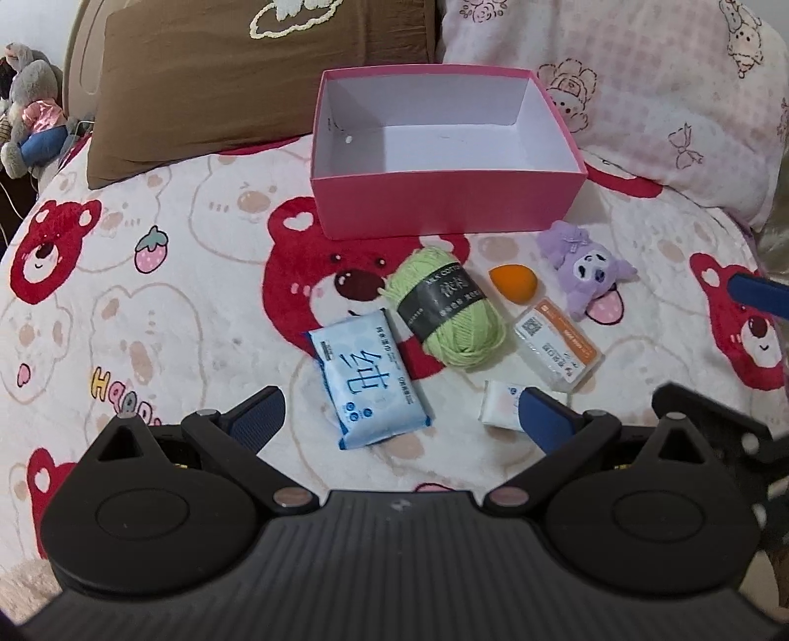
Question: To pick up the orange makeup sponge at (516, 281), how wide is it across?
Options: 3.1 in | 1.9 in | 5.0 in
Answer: 1.9 in

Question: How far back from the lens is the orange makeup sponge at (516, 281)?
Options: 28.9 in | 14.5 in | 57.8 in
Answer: 14.5 in

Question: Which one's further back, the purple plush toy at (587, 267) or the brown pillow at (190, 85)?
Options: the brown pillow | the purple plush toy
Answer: the brown pillow

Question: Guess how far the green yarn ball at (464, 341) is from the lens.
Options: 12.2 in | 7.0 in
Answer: 12.2 in

